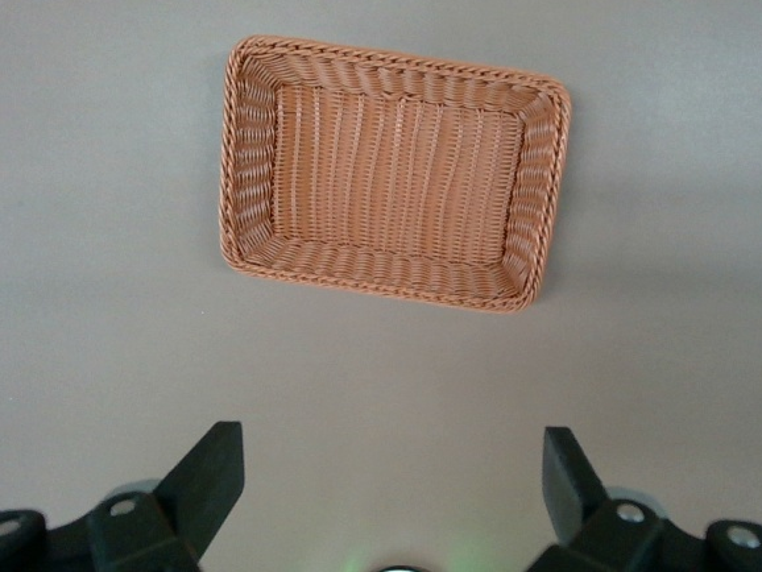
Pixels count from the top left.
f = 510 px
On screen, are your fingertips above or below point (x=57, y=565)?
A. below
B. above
B. above
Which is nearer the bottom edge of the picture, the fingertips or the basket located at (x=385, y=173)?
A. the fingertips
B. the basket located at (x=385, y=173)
A. the fingertips
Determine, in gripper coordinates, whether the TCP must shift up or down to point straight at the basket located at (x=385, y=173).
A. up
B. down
A. up
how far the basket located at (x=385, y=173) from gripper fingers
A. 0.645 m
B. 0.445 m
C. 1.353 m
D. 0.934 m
B. 0.445 m
